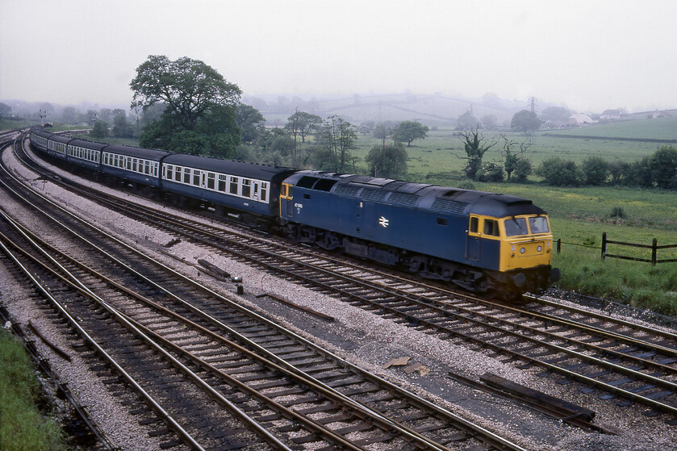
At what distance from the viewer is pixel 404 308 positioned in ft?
55.1

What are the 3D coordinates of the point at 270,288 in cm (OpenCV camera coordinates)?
(-226, 210, 1913)

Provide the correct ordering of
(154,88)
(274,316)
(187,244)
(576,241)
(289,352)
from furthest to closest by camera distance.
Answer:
(154,88)
(576,241)
(187,244)
(274,316)
(289,352)

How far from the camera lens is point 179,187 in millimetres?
36693

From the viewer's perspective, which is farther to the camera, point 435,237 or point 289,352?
point 435,237

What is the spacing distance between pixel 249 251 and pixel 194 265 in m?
2.87

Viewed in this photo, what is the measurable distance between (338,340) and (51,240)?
18394 millimetres

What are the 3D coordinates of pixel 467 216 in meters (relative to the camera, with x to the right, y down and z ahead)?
(4.03, -0.28, 17.87)

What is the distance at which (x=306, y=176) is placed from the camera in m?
26.3

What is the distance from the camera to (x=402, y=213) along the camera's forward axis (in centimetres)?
2034

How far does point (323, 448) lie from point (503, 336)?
283 inches

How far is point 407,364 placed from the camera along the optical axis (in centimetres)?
1292

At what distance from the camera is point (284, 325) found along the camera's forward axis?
606 inches

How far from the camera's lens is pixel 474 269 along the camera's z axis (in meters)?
18.1

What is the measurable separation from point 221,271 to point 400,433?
1272 cm

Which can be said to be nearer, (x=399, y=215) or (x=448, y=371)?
(x=448, y=371)

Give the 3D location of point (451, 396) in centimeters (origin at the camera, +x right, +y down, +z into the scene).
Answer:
(223, 337, 1130)

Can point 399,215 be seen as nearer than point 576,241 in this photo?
Yes

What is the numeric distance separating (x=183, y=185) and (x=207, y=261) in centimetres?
1489

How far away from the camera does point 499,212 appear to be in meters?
17.0

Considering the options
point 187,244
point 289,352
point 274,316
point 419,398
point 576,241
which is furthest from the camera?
point 576,241

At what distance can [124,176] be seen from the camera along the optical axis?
145ft

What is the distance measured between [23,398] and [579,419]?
993cm
